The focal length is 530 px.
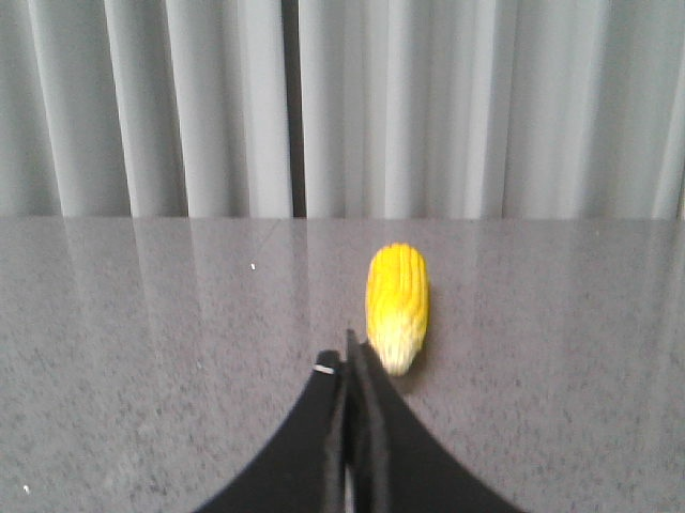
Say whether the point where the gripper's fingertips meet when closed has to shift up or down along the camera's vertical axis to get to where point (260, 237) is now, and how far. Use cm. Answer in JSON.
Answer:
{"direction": "up", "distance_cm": 4.0}

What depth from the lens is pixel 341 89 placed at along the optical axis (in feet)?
2.290

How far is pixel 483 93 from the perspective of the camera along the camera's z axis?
0.672m

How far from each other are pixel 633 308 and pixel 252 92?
522 mm

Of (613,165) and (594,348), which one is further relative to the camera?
(613,165)

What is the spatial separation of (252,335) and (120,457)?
0.479 feet

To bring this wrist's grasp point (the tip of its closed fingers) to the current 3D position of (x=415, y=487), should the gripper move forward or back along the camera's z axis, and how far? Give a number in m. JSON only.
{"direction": "back", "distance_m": 0.051}

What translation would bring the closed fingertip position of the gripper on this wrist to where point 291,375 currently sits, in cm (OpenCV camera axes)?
(-3.6, 5.8, 24.5)

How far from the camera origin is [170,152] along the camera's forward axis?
2.538 feet

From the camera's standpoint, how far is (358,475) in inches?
3.10

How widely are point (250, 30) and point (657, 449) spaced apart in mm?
629

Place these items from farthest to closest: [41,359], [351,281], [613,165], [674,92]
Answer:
[613,165], [674,92], [351,281], [41,359]

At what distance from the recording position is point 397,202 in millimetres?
728

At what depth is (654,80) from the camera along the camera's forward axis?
671mm

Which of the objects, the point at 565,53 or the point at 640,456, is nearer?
the point at 640,456

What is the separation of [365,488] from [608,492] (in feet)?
0.810

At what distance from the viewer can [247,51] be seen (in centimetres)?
70.1

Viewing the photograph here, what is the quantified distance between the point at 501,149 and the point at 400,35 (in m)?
0.199

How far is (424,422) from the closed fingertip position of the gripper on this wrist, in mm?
214

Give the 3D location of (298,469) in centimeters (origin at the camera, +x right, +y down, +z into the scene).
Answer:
(-0.5, 3.0, 7.0)

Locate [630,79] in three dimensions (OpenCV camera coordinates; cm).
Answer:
(37.3, -21.1, 68.0)

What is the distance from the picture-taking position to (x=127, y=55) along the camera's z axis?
2.328 ft

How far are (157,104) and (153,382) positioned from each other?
1.654ft

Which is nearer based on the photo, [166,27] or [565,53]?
[565,53]

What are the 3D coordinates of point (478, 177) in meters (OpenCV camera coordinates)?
(0.188, -0.089, 0.709)

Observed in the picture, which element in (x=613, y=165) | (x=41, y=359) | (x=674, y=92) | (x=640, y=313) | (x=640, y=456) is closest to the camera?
(x=640, y=456)

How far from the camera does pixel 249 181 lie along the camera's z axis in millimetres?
772
